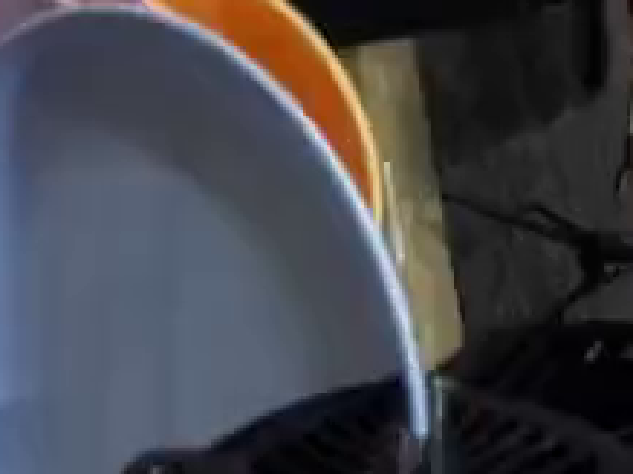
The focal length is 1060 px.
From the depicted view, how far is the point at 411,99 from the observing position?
2.23 m

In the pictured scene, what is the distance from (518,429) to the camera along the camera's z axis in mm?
170

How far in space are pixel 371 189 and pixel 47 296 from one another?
0.17m

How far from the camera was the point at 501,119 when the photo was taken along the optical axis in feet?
9.15

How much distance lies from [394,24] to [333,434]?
164.2cm

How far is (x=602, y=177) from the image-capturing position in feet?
10.83

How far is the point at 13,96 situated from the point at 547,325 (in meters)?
2.52

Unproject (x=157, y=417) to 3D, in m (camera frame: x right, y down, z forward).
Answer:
(-0.036, 0.041, 0.241)

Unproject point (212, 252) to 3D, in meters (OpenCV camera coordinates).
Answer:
(-0.022, 0.004, 0.232)

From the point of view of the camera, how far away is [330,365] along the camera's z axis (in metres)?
0.22

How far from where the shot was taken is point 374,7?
70.03 inches

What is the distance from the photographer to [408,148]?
221.1 cm

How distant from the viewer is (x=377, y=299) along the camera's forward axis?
20.5 cm

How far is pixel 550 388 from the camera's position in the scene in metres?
2.65

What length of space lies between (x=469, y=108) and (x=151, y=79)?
2491mm

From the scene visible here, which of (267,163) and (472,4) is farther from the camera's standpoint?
(472,4)

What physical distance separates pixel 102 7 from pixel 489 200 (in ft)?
8.38

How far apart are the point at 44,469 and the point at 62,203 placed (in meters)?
0.06

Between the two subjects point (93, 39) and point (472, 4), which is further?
point (472, 4)

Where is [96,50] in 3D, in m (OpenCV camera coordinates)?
(-0.045, -0.038, 0.229)
